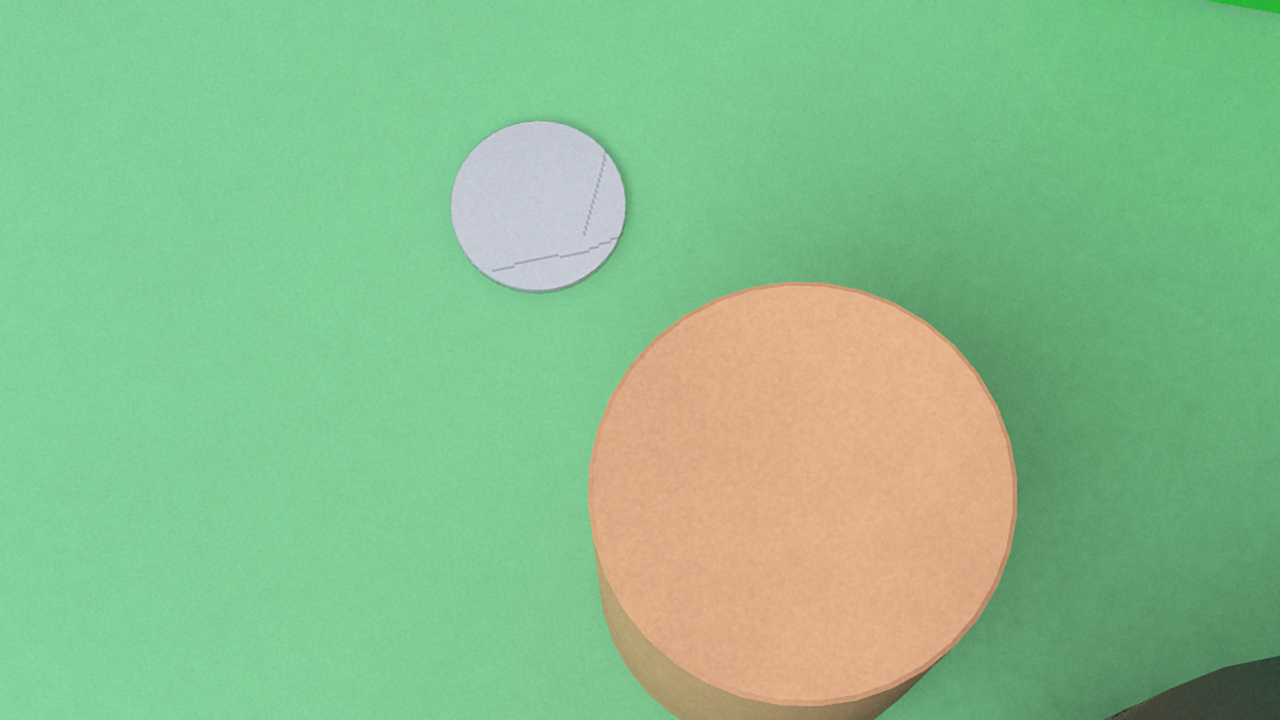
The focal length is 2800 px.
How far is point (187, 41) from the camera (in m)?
0.40
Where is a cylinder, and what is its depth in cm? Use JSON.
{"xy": [797, 505], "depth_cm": 31.6}
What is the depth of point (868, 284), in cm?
39.4
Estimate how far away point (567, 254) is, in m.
0.39
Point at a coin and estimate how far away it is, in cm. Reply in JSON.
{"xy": [538, 207], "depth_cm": 39.4}
